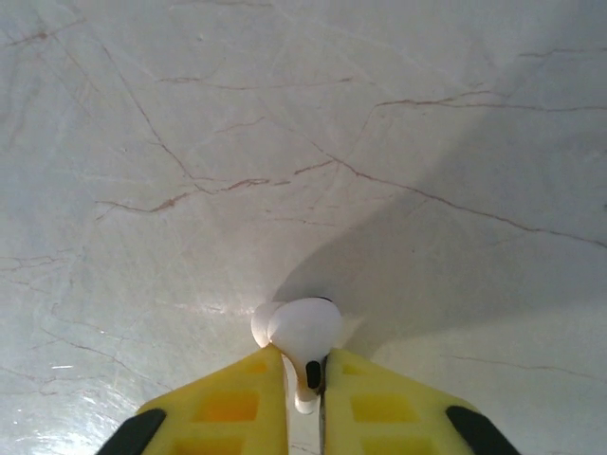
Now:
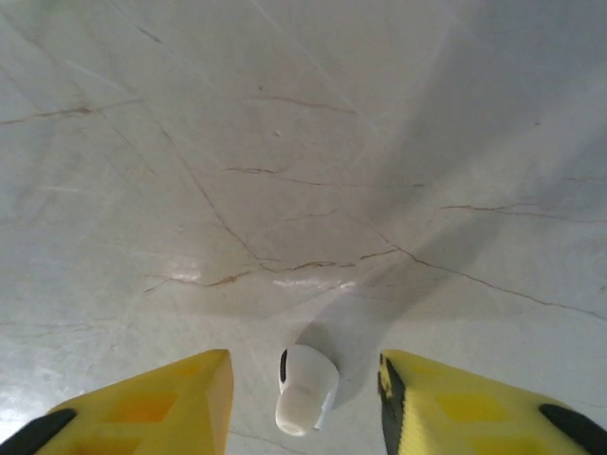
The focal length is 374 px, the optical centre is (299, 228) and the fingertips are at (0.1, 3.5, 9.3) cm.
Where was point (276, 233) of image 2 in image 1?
[208, 148]
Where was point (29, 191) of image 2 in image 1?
[3, 118]
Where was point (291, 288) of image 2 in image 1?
[227, 212]
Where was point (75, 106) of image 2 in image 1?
[35, 32]
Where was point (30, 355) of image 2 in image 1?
[6, 293]
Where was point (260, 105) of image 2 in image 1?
[183, 10]
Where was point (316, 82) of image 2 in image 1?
out of view
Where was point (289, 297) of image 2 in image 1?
[226, 223]
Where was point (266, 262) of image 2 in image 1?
[202, 181]
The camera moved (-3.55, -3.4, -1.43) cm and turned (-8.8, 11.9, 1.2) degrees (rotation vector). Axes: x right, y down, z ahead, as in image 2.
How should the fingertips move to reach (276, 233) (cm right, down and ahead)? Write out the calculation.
Same point in image 1: (208, 148)
Lens distortion: small
Without the rotation = (208, 148) rotated by (8.8, -11.9, -1.2) degrees = (110, 79)
Parallax in x = 110 - 276 = -166 px
Pixels from centre = 110 - 299 = -189 px
Depth = (focal length * move right - pixels from centre * move ahead) / parallax = (374 * (-3.55) - (-189) * (-1.43)) / (-166) = (-1327.7 - 270.27) / (-166) = -1597.97 / (-166) = 9.6 cm
Right of the camera = (x - centre x) * depth / focal length = (276 - 299) * 9.6 / 374 = -0.6 cm
Down from the camera = (y - centre y) * depth / focal length = (233 - 228) * 9.6 / 374 = 0.1 cm
Offset = (right, down, depth) - fingertips = (-0.6, 0.1, 9.6) - (0.1, 3.5, 9.3) = (-0.7, -3.4, 0.3) cm
Between the fingers? no
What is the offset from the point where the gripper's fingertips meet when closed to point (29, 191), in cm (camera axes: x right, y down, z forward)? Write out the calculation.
Same point in image 1: (3, 118)
Lens distortion: small
Without the rotation = (3, 118) rotated by (8.8, -11.9, -1.2) degrees = (-184, 26)
Parallax in x = -184 - 29 = -213 px
Pixels from centre = -184 - 299 = -483 px
Depth = (focal length * move right - pixels from centre * move ahead) / parallax = (374 * (-3.55) - (-483) * (-1.43)) / (-213) = (-1327.7 - 690.69) / (-213) = -2018.39 / (-213) = 9.5 cm
Right of the camera = (x - centre x) * depth / focal length = (29 - 299) * 9.5 / 374 = -6.9 cm
Down from the camera = (y - centre y) * depth / focal length = (191 - 228) * 9.5 / 374 = -0.9 cm
Offset = (right, down, depth) - fingertips = (-6.9, -0.9, 9.5) - (0.1, 3.5, 9.3) = (-7.0, -4.4, 0.2) cm
Between the fingers? no
